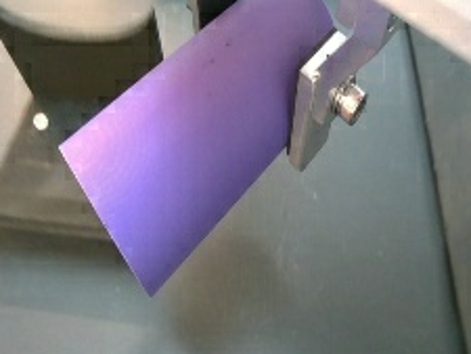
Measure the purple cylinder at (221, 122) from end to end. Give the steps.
True span ≈ 9.0 cm
Opposite edges: (103, 222), (323, 38)
Apparent span = √((323 − 103)² + (222 − 38)²) = 287 px
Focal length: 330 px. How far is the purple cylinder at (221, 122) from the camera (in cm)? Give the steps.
Distance from the camera = focal length × true span ÷ apparent span = 330 × 9.0 ÷ 287 = 10.3 cm
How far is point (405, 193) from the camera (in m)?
0.240
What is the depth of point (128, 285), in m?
0.212
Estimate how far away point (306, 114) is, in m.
0.109
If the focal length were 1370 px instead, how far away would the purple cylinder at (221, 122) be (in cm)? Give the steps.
Distance from the camera = focal length × true span ÷ apparent span = 1370 × 9.0 ÷ 287 = 43.0 cm
